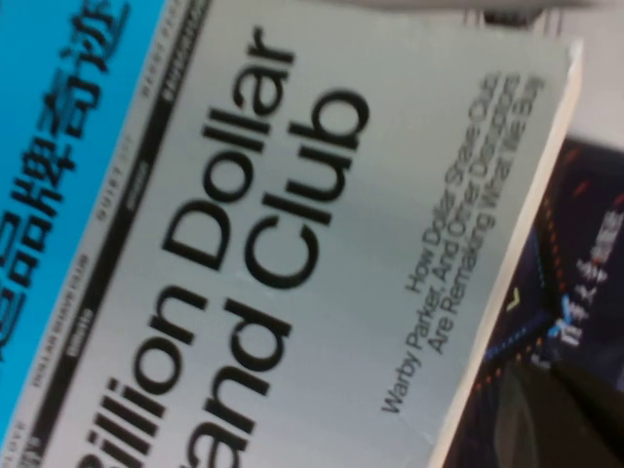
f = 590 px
From the surface at [602, 236] to the surface at [567, 339] it is 26 mm.
Between the surface at [531, 274] and the surface at [583, 159], the distance is 31 mm.
As the crow flies, the surface at [577, 404] to the surface at [575, 446] is 14 mm.
Of the two, the surface at [531, 274] and the surface at [577, 404], the farther is the surface at [531, 274].
The photo places the surface at [602, 236] at a depth of 145 mm.
The surface at [583, 159] is at a depth of 149 mm.
The nearer to the camera, of the surface at [567, 339] and the surface at [575, 446], is the surface at [575, 446].
